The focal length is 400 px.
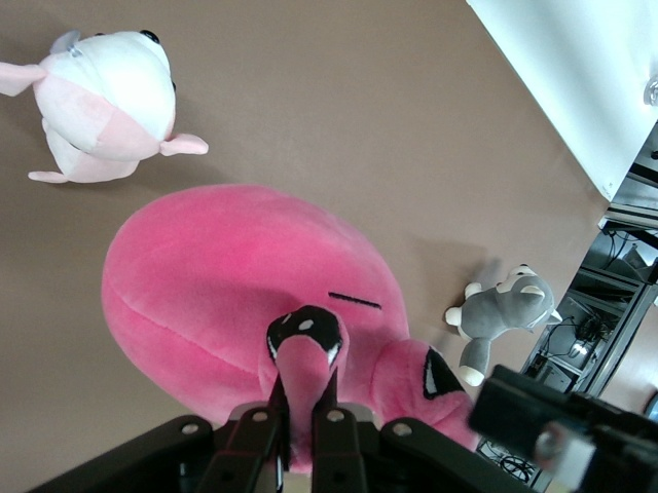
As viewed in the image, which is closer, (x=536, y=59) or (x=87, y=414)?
(x=87, y=414)

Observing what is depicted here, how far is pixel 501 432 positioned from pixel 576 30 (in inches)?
34.34

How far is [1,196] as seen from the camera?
41.3cm

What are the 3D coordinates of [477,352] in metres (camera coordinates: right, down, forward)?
(0.287, 0.201, 0.784)

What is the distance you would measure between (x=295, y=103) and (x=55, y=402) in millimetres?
496

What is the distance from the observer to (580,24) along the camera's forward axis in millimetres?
792

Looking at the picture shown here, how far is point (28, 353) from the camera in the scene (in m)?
0.47

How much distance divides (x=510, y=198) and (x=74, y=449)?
2.876 feet

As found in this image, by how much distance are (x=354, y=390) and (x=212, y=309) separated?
0.258 feet

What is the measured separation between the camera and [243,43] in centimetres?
48.8

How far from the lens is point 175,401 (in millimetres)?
581

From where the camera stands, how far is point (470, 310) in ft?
2.66

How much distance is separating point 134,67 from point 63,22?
0.17 metres

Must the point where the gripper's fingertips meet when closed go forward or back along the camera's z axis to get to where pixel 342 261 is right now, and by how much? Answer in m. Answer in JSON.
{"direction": "forward", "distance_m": 0.035}

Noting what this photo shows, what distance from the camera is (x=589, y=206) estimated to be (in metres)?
1.03

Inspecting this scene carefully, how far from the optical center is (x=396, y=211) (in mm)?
694

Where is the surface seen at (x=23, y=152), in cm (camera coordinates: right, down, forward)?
(-32.2, -10.3, 41.1)

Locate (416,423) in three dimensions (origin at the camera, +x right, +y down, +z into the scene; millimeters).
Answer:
(24, 49, 112)

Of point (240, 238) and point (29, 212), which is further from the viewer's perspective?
point (29, 212)

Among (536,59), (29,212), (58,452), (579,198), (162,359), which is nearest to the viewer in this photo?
(162,359)

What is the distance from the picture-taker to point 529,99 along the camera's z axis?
786 millimetres

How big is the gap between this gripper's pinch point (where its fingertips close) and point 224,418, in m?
0.04

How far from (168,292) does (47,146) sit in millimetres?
354

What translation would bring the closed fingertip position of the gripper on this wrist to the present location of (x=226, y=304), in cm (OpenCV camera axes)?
(-3.8, -3.8, 1.7)

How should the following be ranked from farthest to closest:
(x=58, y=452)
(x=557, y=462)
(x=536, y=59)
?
(x=536, y=59), (x=58, y=452), (x=557, y=462)

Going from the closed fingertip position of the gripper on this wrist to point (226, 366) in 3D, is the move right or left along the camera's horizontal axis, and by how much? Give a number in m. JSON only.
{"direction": "left", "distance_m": 0.036}

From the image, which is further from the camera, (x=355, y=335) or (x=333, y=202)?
(x=333, y=202)
